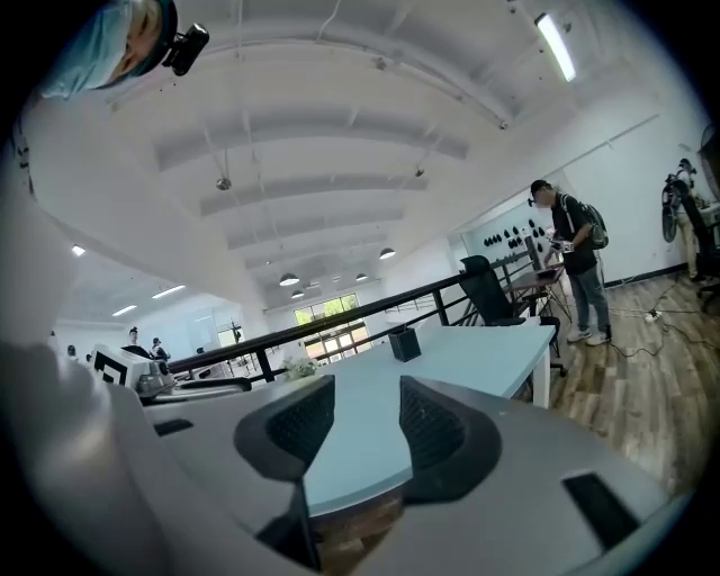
* **distance camera to the holder at (404, 344):** 0.7 m
* **farther of the spot at pixel (260, 224) and the spot at pixel (354, 379):** The spot at pixel (260, 224)
* **the spot at pixel (246, 171) depth from viewpoint:** 2.3 m
